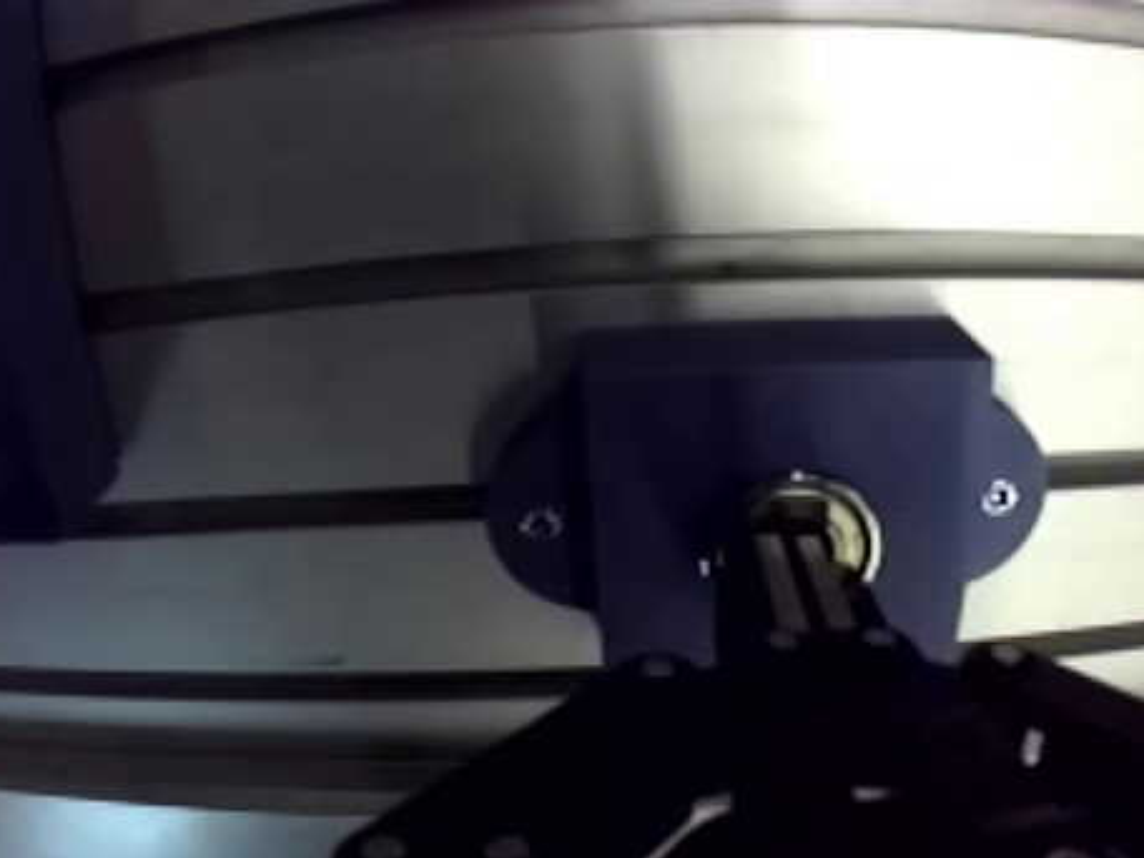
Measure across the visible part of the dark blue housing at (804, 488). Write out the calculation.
Real size ≈ 11.6 cm
Edge pixels: (489, 498), (1046, 481)
Size in pixels = √((1046 - 489)² + (498 - 481)²) = 557 px
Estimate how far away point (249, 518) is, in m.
0.210
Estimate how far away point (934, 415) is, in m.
0.169
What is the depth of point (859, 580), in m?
0.170
